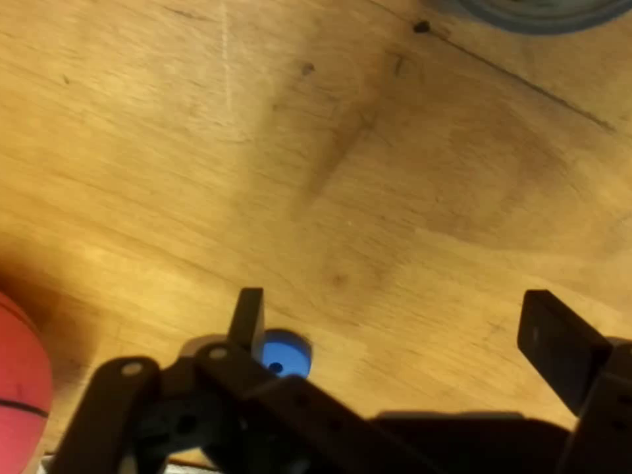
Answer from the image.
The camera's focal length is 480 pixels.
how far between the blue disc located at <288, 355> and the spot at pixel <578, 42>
0.198 m
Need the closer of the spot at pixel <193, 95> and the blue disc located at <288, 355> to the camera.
the spot at pixel <193, 95>
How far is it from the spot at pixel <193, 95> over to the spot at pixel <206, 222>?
0.061 m
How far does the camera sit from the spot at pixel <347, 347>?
0.272 m
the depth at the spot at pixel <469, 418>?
0.098 m
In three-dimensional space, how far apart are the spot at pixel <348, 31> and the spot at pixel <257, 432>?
0.158 m
